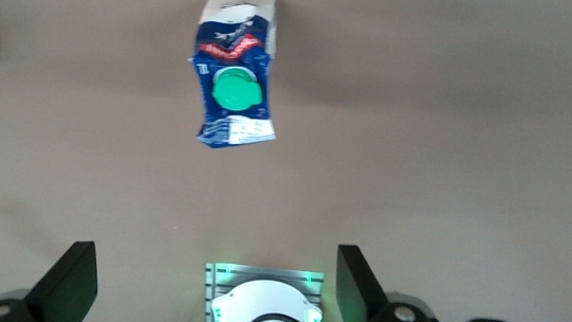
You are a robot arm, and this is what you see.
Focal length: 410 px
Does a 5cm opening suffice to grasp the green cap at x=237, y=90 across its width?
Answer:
Yes.
